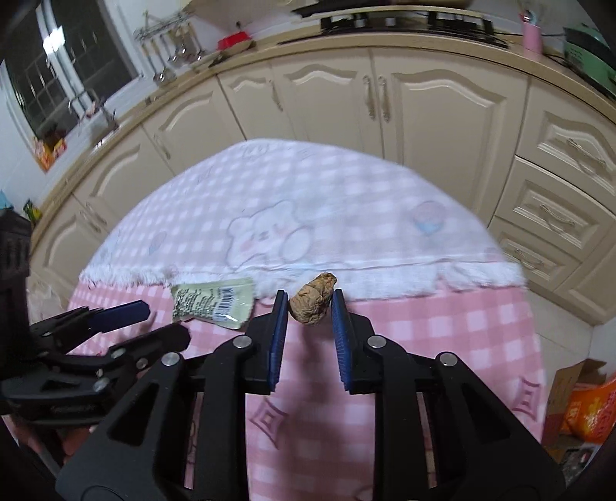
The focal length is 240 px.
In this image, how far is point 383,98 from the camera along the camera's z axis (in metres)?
0.566

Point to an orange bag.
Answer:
(589, 408)

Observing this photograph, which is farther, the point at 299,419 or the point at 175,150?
the point at 175,150

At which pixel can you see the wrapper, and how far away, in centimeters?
(214,303), 16.1 centimeters

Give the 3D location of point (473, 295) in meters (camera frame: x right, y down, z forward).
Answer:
(0.102, 0.036, 0.120)

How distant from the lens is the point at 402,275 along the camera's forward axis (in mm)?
141

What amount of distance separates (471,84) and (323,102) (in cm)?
48.3

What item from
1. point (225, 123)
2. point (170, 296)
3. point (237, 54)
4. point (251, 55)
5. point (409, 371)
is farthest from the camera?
point (237, 54)

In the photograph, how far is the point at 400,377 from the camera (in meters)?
0.060

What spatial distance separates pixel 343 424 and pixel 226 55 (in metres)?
1.786

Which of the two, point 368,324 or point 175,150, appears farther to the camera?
point 175,150

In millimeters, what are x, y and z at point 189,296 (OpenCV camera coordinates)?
(-96, 47, 169)

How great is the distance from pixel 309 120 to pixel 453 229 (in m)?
0.812

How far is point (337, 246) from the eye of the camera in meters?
0.170

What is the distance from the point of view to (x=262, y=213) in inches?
8.35

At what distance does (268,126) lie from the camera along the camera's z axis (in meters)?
1.009

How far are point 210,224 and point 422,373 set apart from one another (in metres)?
0.220

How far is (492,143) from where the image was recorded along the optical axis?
1.435ft

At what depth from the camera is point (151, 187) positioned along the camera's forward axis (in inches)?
35.47
